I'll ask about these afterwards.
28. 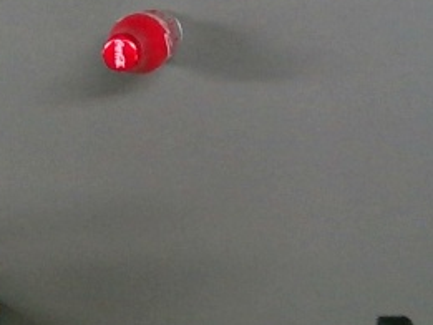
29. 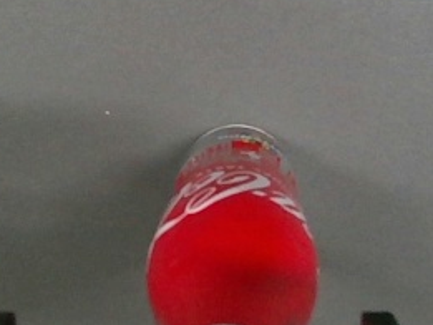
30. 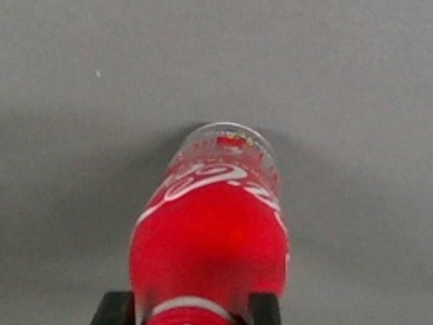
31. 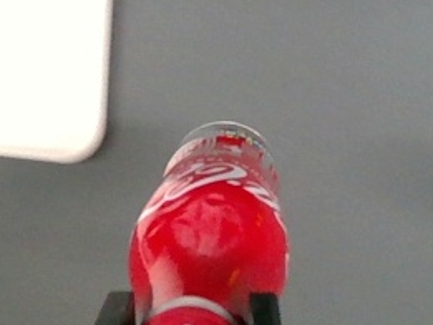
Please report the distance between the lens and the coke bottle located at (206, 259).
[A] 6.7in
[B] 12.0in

[A]

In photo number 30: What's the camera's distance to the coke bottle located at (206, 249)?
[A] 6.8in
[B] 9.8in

[A]

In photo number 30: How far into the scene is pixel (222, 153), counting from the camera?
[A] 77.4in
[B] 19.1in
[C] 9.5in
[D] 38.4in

[C]

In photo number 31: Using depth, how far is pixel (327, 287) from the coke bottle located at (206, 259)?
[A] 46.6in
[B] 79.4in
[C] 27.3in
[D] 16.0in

[D]

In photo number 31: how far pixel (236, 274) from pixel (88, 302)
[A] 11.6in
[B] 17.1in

[B]

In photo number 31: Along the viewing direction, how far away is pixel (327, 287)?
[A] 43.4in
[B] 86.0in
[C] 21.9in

[C]

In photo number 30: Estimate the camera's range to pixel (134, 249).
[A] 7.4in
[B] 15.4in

[A]

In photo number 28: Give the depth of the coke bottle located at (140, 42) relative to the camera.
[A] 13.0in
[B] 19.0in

[B]

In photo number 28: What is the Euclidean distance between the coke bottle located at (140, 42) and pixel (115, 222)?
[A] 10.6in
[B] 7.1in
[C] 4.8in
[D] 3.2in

[A]

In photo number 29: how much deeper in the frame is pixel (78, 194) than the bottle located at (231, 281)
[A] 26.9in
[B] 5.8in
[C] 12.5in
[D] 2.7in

[B]

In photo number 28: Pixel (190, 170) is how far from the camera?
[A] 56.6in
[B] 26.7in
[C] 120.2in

[B]

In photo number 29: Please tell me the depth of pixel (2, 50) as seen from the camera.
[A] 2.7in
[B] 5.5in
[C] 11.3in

[C]

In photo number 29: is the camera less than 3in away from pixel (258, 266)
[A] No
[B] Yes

[A]

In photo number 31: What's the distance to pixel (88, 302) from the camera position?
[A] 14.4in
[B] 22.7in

[B]

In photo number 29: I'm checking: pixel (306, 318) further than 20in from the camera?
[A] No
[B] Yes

[A]

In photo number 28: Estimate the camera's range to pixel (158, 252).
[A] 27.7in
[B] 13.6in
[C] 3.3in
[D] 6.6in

[A]

